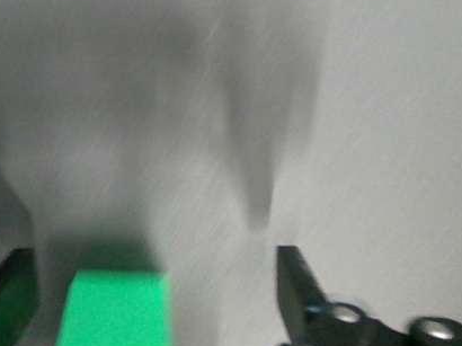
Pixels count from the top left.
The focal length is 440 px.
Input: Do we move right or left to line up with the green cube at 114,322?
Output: Left.
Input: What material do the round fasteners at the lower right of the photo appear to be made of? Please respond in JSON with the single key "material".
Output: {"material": "metal"}
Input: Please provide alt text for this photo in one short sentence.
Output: A green block rests on a grey surface near a black gripper.
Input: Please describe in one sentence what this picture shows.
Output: The picture shows a bright green block at the lower left and part of a black gripper at the lower right, against a grey surface marked by soft shadows.
